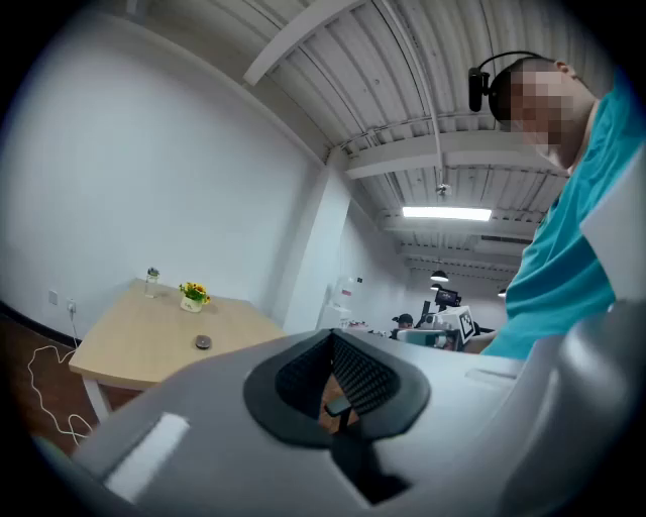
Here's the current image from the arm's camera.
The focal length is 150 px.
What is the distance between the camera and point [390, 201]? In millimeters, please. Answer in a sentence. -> In this image, the depth of point [390, 201] is roughly 2772 millimeters.
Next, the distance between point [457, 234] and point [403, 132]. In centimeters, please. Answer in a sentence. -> Point [457, 234] and point [403, 132] sit about 292.5 centimeters from each other.
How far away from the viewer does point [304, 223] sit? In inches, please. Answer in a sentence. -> The distance between the lens and point [304, 223] is 67.7 inches.
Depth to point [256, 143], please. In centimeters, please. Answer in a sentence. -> From the viewpoint of this photo, point [256, 143] is 122.3 centimeters away.
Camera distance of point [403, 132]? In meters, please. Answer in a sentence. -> Measured from the camera, point [403, 132] is 1.374 meters away.
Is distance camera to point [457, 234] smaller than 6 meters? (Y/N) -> Y.
